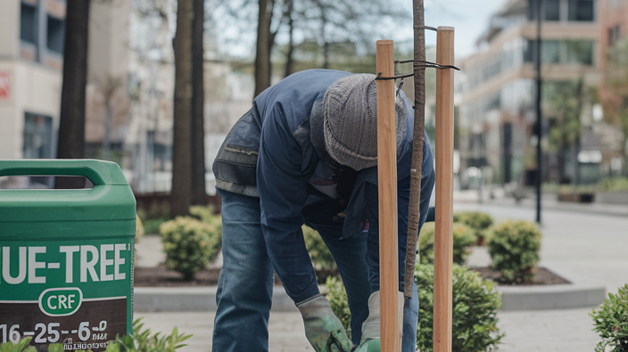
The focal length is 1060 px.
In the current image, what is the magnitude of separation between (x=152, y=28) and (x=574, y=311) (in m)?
43.4

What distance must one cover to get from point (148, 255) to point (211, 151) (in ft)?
112

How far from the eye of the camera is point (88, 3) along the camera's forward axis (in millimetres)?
14206

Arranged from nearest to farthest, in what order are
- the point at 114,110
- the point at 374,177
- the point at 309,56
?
the point at 374,177 → the point at 309,56 → the point at 114,110

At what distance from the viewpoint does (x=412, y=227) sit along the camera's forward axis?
332 centimetres

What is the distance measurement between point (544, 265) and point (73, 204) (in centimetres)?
1051

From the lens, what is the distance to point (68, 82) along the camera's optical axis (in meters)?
14.4

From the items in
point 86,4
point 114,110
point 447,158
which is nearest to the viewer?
point 447,158

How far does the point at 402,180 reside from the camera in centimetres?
389

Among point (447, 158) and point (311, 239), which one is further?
point (311, 239)

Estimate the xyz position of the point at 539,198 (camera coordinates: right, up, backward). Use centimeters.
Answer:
(527, -52, -2443)

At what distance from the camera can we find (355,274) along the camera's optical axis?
4388 mm

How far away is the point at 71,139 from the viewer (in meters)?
14.3

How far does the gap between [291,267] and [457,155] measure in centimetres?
7430

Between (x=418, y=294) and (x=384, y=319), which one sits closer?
(x=384, y=319)

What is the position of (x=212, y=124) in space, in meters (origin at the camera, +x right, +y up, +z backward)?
(-5.99, 3.09, -63.70)

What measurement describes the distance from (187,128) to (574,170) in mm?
60635

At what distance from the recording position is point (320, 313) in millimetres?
3926

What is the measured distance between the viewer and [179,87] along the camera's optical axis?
670 inches

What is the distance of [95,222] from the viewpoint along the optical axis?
339cm

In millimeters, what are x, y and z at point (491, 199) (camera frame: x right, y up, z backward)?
(9370, -1225, -55148)

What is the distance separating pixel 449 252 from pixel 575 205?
41221 millimetres
